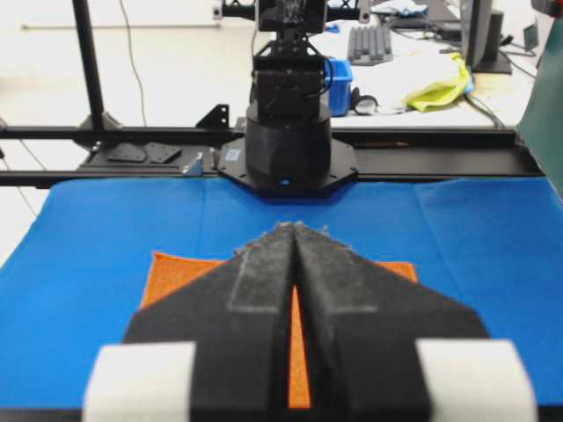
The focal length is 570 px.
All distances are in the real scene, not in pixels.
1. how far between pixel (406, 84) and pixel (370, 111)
11.3 cm
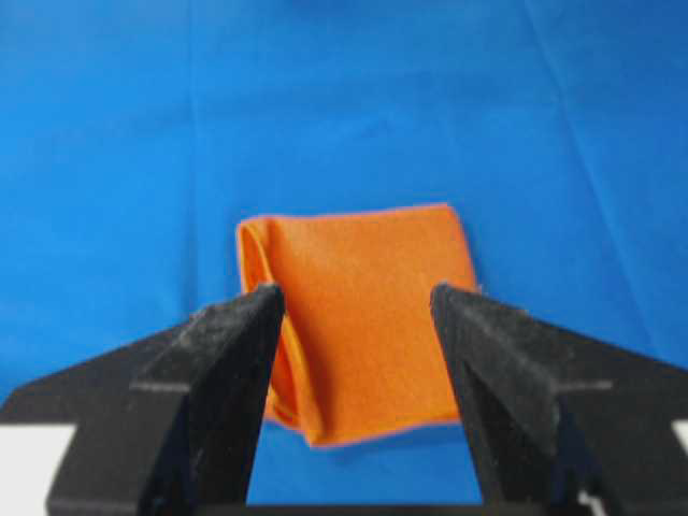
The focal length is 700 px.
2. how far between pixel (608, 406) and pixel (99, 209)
46.2 cm
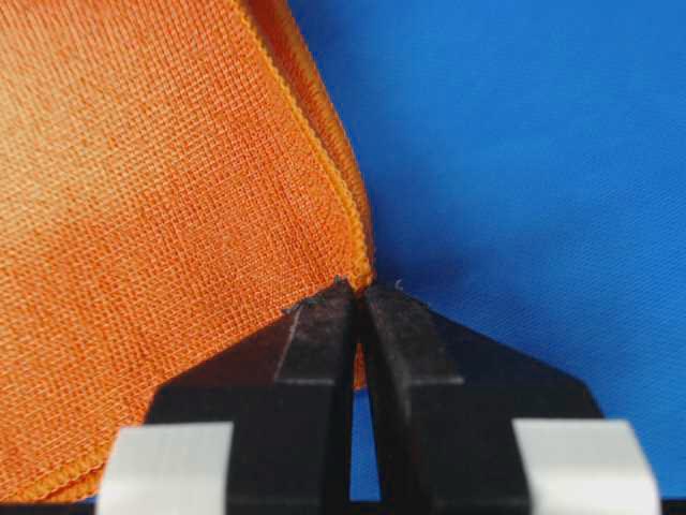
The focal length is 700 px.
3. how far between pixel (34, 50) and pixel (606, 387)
17.4 cm
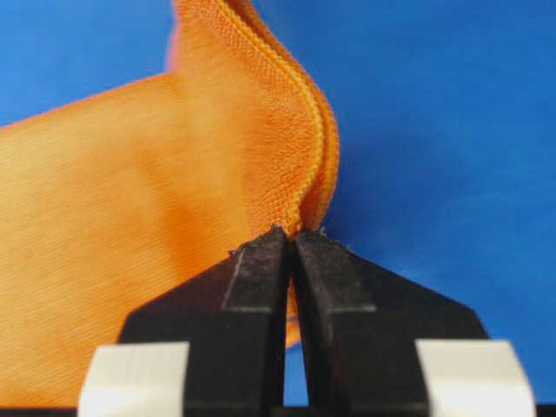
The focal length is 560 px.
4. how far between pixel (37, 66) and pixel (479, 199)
23.7 cm
